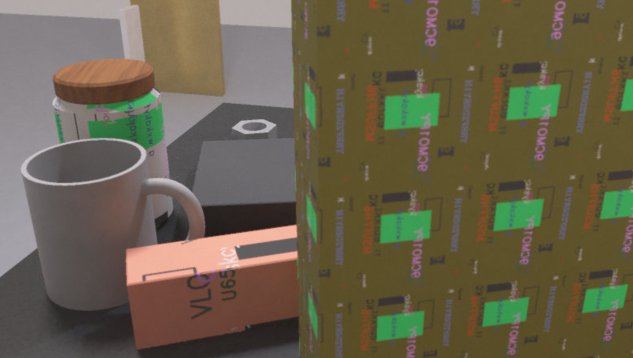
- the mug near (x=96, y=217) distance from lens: 38.6 cm
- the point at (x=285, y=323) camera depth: 39.7 cm
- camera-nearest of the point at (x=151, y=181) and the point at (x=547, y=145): the point at (x=547, y=145)
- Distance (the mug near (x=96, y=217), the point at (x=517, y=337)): 24.1 cm
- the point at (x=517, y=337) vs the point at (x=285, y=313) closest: the point at (x=517, y=337)
